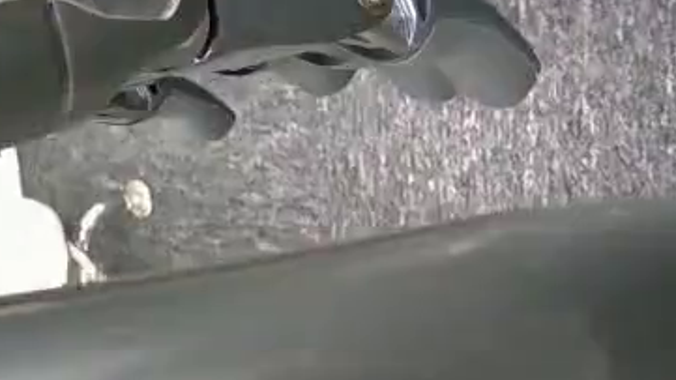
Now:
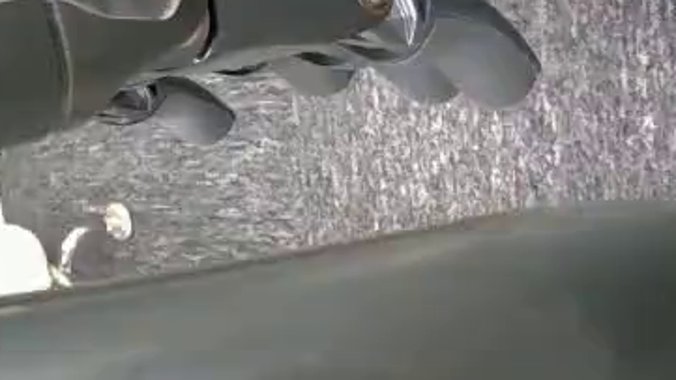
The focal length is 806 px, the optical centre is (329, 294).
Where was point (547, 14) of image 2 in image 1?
[593, 13]
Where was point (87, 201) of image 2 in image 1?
[107, 177]
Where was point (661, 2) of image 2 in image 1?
out of view
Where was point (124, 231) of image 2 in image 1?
[144, 209]
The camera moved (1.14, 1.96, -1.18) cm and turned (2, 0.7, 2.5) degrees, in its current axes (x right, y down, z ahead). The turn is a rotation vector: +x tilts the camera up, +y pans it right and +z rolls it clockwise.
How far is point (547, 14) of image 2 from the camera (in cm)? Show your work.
Match in image 1: (593, 13)
Lens distortion: small
With the camera's turn undone = (593, 13) rotated by (-2, -0.7, -2.5) degrees = (567, 34)
Parallax in x = 567 - 547 = 20 px
Pixels from centre = 567 - 329 = 238 px
Depth = (focal length · move right - pixels from centre · move ahead) / parallax = (806 · 1.14 - 238 · (-1.18)) / 20 = (918.84 - (-280.84)) / 20 = 1199.68 / 20 = 60.0 cm
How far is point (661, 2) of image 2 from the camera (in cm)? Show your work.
Match in image 1: out of view, so can't triangulate
Estimated depth ≈ 54.9 cm
